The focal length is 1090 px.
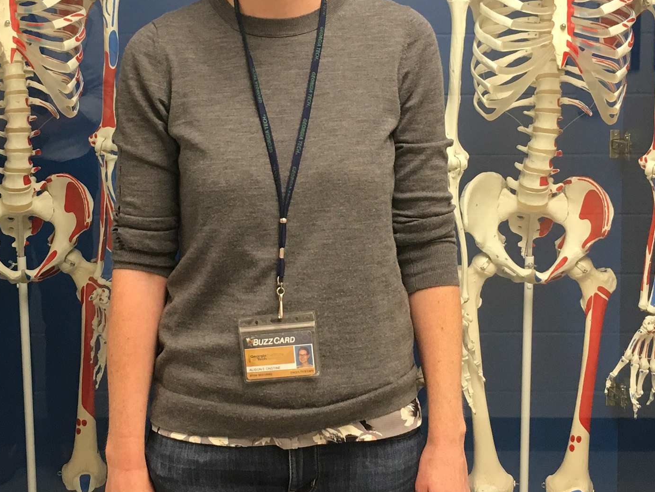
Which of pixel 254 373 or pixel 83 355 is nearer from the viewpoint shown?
pixel 254 373

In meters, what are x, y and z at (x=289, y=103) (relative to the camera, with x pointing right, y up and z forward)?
(-0.05, 0.19, 1.46)

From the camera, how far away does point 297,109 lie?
1456 millimetres

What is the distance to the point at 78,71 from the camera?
2.28 metres

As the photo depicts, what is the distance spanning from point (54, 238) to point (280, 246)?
1.02m

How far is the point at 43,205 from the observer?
2.29 m

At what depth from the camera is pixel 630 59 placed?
2.36 meters

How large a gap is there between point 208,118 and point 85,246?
3.34ft

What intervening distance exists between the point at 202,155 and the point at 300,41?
0.21 m

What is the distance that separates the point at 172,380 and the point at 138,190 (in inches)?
10.2

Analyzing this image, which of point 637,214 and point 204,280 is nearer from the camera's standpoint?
point 204,280

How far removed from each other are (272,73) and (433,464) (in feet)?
1.90

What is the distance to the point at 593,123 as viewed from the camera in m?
2.42

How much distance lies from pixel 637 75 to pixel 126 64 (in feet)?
4.24

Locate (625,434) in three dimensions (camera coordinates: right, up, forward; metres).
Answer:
(0.67, -0.42, 2.54)

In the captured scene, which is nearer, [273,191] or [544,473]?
[273,191]

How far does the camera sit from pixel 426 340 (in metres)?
1.56

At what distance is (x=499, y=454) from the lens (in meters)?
2.52

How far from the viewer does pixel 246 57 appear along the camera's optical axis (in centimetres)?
148

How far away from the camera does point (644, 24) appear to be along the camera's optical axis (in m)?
2.35

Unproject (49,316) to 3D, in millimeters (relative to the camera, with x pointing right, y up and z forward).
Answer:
(-622, -156, 2446)
